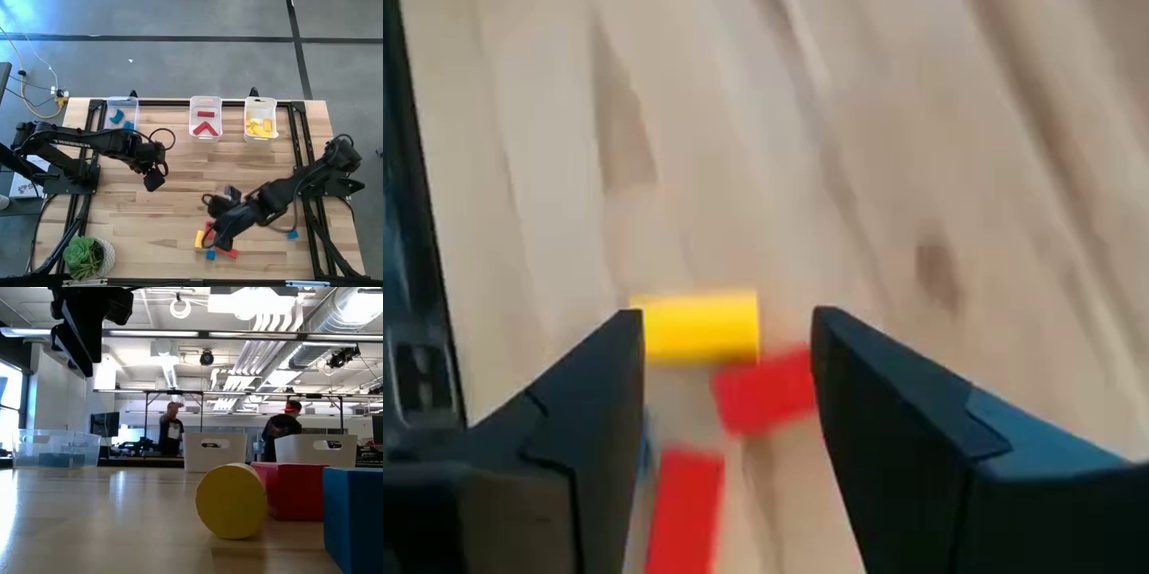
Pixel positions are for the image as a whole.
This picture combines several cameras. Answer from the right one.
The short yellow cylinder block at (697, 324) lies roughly 18.8 centimeters from the fingertips.
